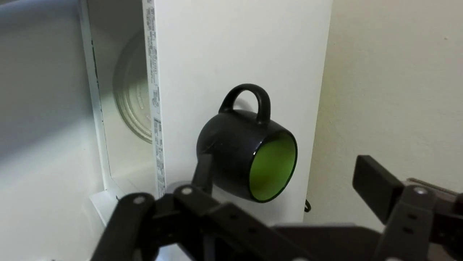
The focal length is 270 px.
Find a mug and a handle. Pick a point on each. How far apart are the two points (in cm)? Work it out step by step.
Mug: at (251, 146), depth: about 28.6 cm
Handle: at (262, 118), depth: about 31.0 cm
Offset across the image: about 3.5 cm
Depth offset = 31.0 - 28.6 = 2.4 cm
Distance = sqrt(offset across the image^2 + depth offset^2) = sqrt(3.5^2 + 2.4^2) = 4.2 cm
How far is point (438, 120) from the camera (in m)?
0.485
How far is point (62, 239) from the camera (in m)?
0.586
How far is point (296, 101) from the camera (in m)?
0.496
